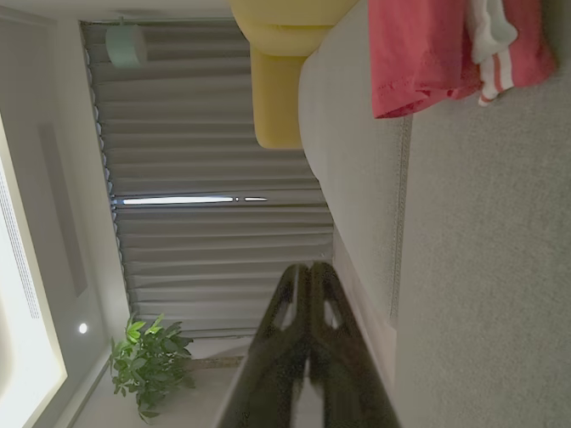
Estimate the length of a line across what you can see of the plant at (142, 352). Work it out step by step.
Real size ≈ 63.2 cm
Edges: (126, 331), (173, 391)
Apparent size = √((173 - 126)² + (391 - 331)²) = 76 px
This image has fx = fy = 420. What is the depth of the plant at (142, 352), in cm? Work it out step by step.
Distance from the camera = focal length × real size / apparent size = 420 × 63.2 / 76 = 349.3 cm
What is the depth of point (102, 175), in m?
3.622
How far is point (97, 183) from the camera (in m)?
3.646
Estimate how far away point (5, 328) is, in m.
2.977
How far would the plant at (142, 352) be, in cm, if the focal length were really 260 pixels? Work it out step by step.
Distance from the camera = focal length × real size / apparent size = 260 × 63.2 / 76 = 216.2 cm
